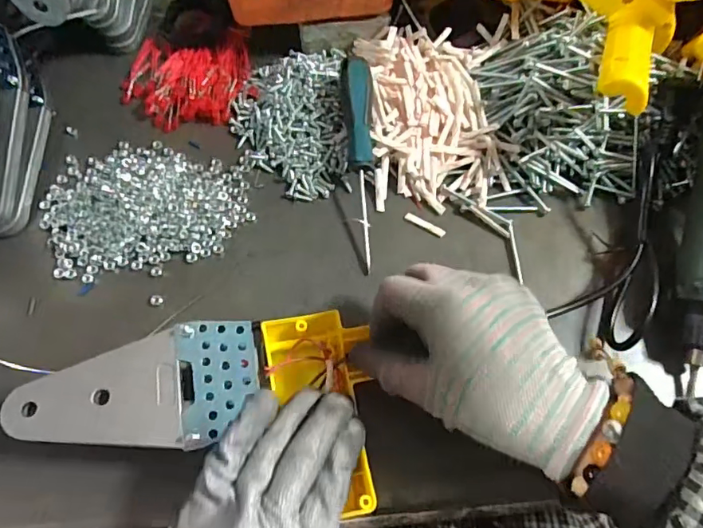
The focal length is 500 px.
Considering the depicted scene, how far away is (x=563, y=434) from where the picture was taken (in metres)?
0.226

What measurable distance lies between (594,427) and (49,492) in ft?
0.986

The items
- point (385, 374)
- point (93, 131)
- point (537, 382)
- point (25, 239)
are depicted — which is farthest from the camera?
point (93, 131)

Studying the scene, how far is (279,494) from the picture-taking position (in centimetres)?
23.5

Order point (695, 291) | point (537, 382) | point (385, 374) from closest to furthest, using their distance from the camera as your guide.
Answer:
point (537, 382) → point (385, 374) → point (695, 291)

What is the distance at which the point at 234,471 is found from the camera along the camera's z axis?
247 millimetres

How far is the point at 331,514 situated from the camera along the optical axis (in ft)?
0.785

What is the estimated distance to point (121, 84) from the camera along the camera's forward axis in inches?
15.99

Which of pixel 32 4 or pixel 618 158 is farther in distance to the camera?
pixel 618 158

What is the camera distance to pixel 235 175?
1.231 feet

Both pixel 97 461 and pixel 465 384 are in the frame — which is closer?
pixel 465 384

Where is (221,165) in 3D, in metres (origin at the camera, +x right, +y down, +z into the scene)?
(-0.099, -0.075, 0.378)

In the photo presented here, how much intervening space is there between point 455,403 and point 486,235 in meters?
0.156

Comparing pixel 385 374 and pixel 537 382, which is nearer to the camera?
pixel 537 382

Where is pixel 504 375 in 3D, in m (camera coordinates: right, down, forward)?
(0.071, 0.052, 0.232)

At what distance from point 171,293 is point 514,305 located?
22.2 cm

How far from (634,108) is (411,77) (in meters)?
0.156

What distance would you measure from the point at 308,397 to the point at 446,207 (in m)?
0.177

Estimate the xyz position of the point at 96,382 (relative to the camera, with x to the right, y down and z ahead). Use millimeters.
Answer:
(-141, 65, 275)

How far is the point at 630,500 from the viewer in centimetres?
21.5

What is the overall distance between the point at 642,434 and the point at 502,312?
81 millimetres

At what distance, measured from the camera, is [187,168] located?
37.2 cm

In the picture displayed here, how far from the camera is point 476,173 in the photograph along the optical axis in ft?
1.227
